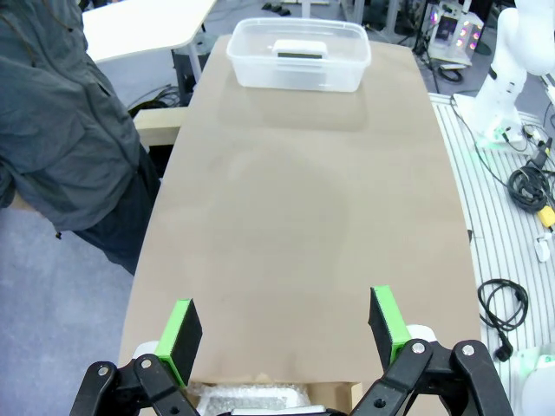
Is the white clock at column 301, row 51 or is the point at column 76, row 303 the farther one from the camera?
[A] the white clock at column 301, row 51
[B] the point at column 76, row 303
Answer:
B
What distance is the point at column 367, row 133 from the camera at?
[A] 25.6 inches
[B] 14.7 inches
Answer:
A
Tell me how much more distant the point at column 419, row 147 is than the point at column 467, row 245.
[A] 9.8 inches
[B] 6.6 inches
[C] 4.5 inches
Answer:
C
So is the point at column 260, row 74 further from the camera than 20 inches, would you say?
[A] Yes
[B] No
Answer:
A
